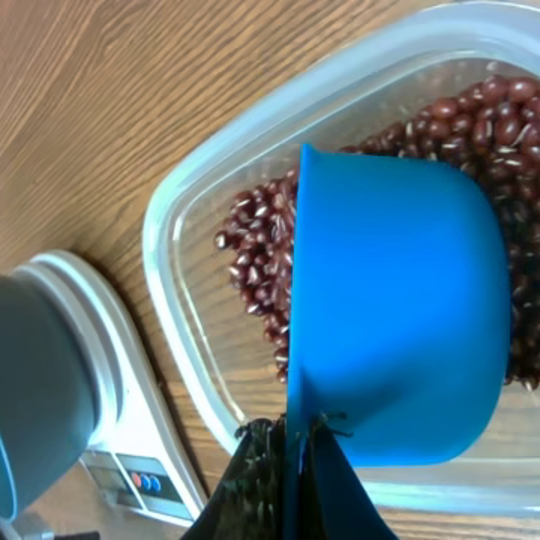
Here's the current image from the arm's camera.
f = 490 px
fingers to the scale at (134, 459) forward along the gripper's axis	19.4 centimetres
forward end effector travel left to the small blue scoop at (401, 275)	2.4 centimetres
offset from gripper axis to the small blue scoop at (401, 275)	right: 2.1 centimetres and up: 2.6 centimetres
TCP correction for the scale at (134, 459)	left: 12.5 centimetres and down: 20.7 centimetres
